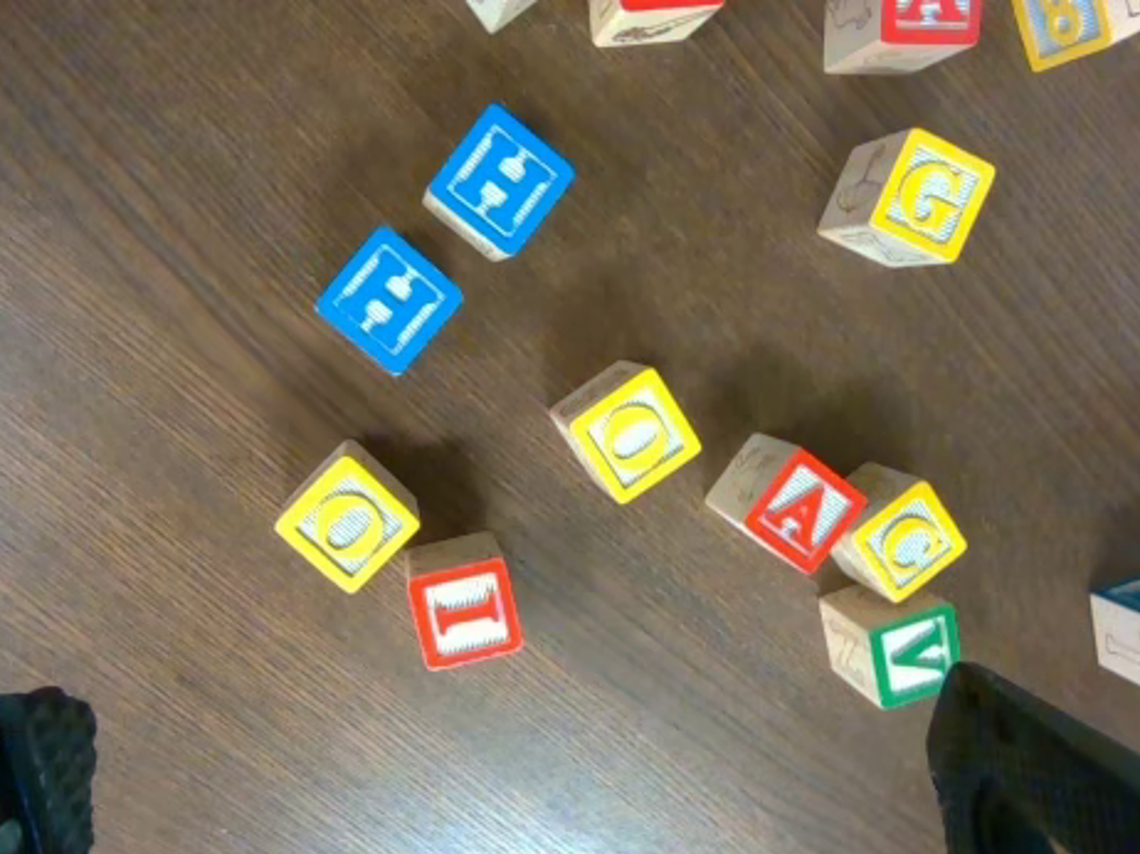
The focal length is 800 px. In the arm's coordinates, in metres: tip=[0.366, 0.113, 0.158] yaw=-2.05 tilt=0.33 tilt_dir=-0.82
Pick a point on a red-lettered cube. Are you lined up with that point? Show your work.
Red-lettered cube: pixel (462, 591)
Spot straight below the gripper: (424, 476)
Offset right in the image ≈ 0.009 m
Offset up in the image ≈ -0.029 m
Image right, in the arm's axes = (cos(yaw), sin(yaw)) = (cos(-2.05), sin(-2.05)) = (-0.461, -0.887)
Image up, in the arm's axes = (-sin(yaw), cos(yaw)) = (0.887, -0.461)
Move = offset right × image right + offset up × image up = 0.009 × (-0.461, -0.887) + (-0.029) × (0.887, -0.461) = (-0.030, 0.005) m
Goal = tip + move = (0.366, 0.113) + (-0.030, 0.005) = (0.336, 0.118) m
Length of the move = √((-0.030)² + 0.005²) = 0.030 m
Lined up (within 0.02 m)? 0.030 ≥ 0.02, so no
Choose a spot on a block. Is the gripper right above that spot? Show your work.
Block: pixel (351, 517)
Spot straight below the gripper: (424, 476)
Offset right in the image ≈ -0.022 m
Offset up in the image ≈ -0.006 m
Image right, in the arm's axes = (cos(yaw), sin(yaw)) = (cos(-2.05), sin(-2.05)) = (-0.461, -0.887)
Image up, in the arm's axes = (-sin(yaw), cos(yaw)) = (0.887, -0.461)
Move = offset right × image right + offset up × image up = -0.022 × (-0.461, -0.887) + (-0.006) × (0.887, -0.461) = (0.005, 0.022) m
Goal = tip + move = (0.366, 0.113) + (0.005, 0.022) = (0.371, 0.135) m
Length of the move = √(0.005² + 0.022²) = 0.023 m
Lined up (within 0.02 m)? 0.023 ≥ 0.02, so no
